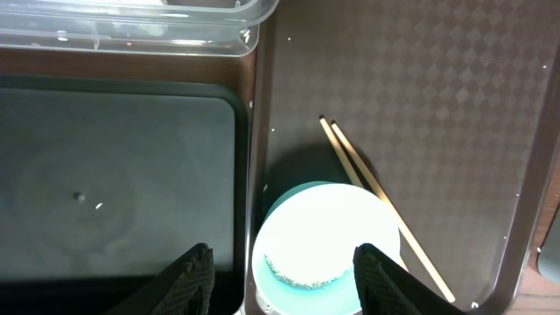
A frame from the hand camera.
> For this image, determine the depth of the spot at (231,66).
It's roughly 22.6 centimetres from the lens.
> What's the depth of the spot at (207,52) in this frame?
21.8 centimetres from the camera.
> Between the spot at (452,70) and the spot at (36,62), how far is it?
About 33.7 centimetres apart.
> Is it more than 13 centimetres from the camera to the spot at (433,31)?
Yes.
